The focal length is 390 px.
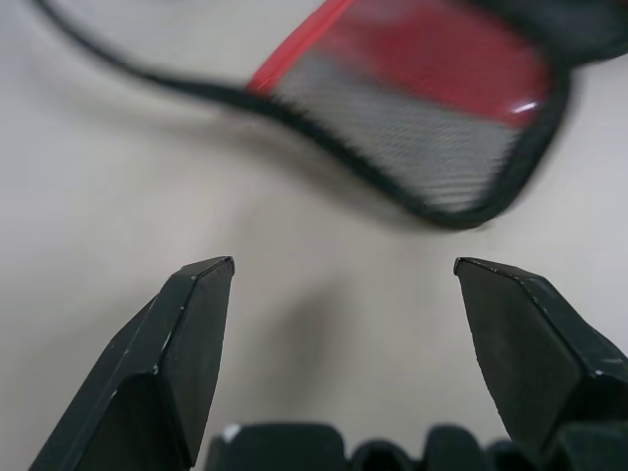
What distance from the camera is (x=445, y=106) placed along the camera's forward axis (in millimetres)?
179

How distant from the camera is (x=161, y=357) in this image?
6.0 cm

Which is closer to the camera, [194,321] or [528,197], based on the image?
[194,321]

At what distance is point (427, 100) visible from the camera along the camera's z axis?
0.591ft

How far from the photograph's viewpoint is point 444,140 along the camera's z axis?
173 millimetres

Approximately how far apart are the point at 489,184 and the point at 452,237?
1.20 inches

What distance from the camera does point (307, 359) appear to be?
0.130 m

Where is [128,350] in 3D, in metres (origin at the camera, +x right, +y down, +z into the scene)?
(-0.030, 0.018, 0.062)

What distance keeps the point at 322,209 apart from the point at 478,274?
0.079m

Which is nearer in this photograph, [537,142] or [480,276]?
[480,276]

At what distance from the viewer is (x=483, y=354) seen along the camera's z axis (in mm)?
89

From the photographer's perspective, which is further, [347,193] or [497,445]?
[347,193]

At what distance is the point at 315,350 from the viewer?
0.433ft

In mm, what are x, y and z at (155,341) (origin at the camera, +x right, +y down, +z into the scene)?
(-26, 17, 62)

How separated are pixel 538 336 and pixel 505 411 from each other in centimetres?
2.0

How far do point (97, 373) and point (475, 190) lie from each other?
5.98 inches

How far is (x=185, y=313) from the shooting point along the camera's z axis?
0.223ft

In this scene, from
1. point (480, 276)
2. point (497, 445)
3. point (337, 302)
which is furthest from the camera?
point (337, 302)

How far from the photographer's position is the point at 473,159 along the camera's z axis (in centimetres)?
17.0

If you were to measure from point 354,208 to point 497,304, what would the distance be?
0.086m

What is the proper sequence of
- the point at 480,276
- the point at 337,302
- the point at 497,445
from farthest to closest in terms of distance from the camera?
the point at 337,302
the point at 480,276
the point at 497,445

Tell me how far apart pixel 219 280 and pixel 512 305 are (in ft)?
0.206

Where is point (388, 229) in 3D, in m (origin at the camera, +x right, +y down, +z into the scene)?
(0.030, -0.003, 0.159)
